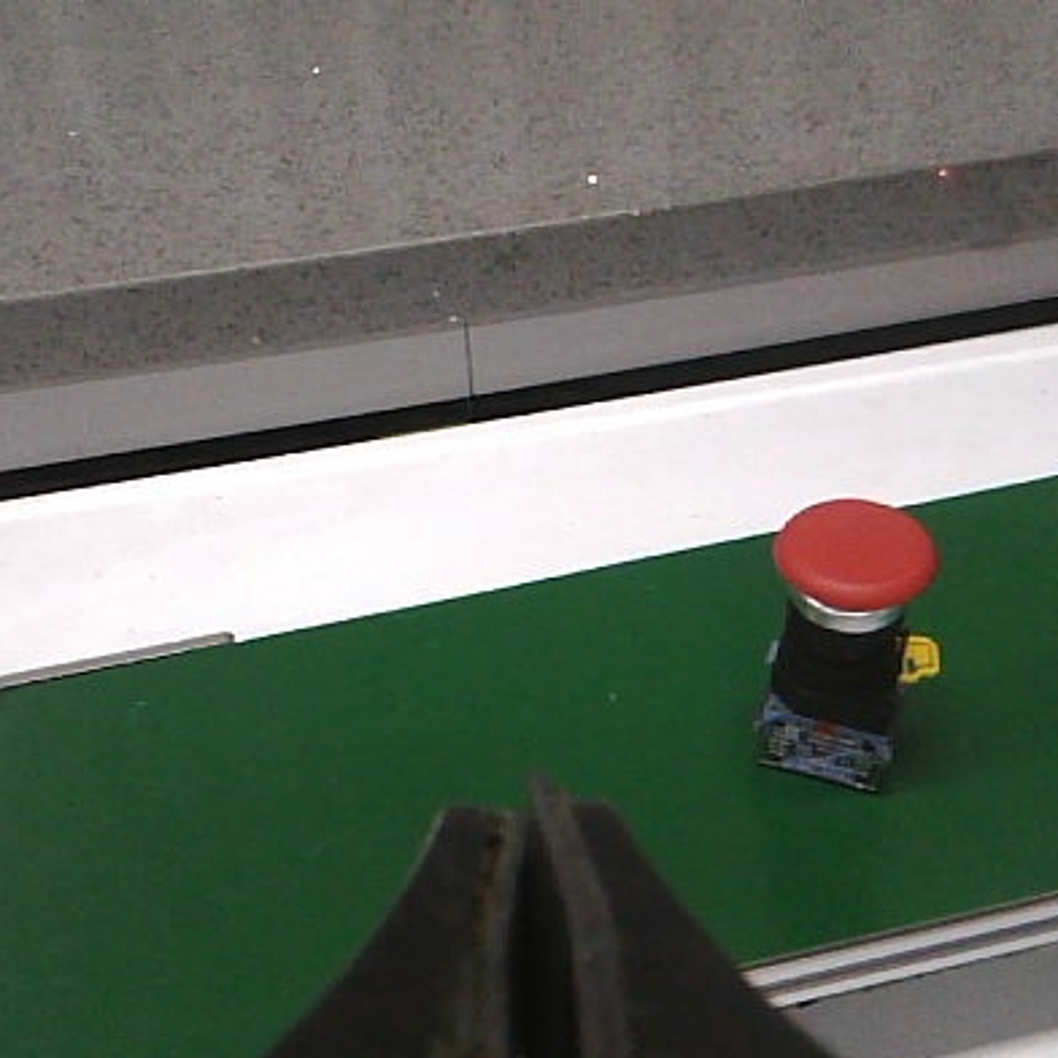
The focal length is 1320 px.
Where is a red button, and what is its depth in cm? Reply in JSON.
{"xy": [859, 554], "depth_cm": 32.0}
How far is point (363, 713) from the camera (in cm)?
39.1
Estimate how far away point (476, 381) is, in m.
0.599
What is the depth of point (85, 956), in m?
0.338
